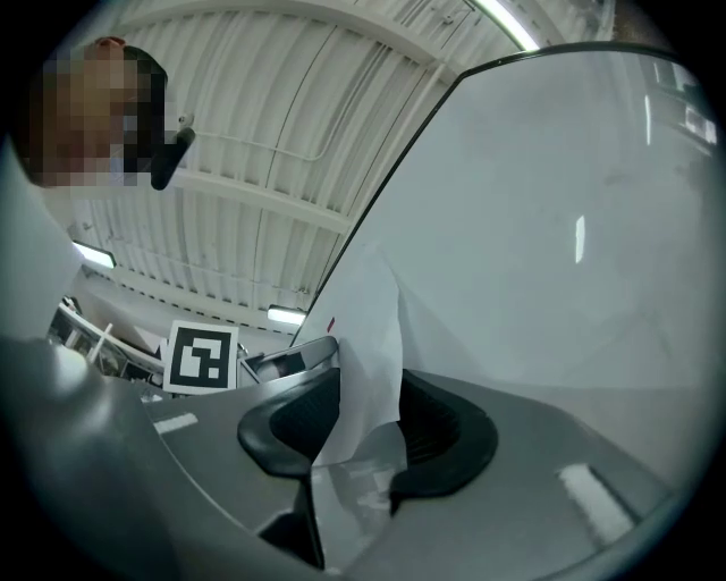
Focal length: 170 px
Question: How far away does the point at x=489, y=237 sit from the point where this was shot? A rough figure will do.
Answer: Its depth is about 4 inches.

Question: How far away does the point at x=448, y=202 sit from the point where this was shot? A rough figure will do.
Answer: Its depth is about 5 inches.

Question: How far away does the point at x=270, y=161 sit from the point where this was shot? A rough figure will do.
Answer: Its depth is about 42 inches.

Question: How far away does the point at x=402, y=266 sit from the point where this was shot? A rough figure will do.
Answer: Its depth is about 6 inches.

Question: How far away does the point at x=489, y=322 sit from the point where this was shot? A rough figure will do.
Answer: Its depth is about 3 inches.

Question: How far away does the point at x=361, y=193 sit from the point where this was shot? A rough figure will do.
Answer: Its depth is about 53 inches.

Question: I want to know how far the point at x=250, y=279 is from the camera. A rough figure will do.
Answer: About 70 inches.

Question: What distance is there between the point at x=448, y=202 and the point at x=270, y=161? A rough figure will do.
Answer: 61 inches

